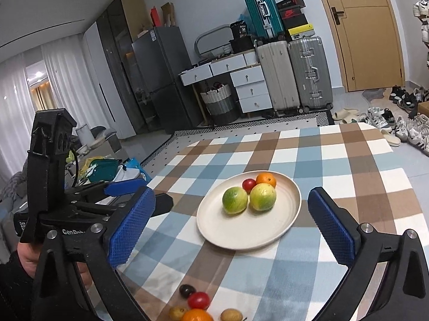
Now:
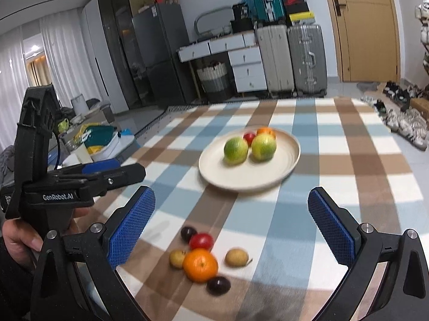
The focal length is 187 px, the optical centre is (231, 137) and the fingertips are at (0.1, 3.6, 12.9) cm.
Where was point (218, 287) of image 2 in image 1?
out of view
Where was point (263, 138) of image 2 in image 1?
[261, 189]
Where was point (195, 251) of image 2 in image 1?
[192, 311]
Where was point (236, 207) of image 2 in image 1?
[234, 263]
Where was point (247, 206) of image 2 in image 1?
[245, 263]
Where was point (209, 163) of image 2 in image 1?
[207, 216]
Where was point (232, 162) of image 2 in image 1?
[231, 213]
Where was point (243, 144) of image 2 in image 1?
[242, 194]
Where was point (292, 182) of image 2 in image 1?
[292, 236]
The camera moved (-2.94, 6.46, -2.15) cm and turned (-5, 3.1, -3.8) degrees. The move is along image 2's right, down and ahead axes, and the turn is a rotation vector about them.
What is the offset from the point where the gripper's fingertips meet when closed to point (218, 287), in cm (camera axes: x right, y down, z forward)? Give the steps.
Same point in image 1: out of view, so can't triangulate
Depth by eye ≈ 15.2 cm
Right of the camera ≈ -1.4 cm
Down from the camera ≈ 16.1 cm
Offset = (right, down, depth) - fingertips = (-1.4, 16.1, 15.2) - (0.1, 3.6, 12.9) = (-1.5, 12.5, 2.3) cm
If I closed now, would that point be between the fingertips? no
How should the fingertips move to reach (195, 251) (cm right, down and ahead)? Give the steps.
Same point in image 1: (192, 311)
Lens distortion: too large to triangulate
Depth by eye ≈ 18.5 cm
Right of the camera ≈ -4.2 cm
Down from the camera ≈ 13.3 cm
Offset = (right, down, depth) - fingertips = (-4.2, 13.3, 18.5) - (0.1, 3.6, 12.9) = (-4.3, 9.7, 5.6) cm
If I closed now, would that point be between the fingertips? no
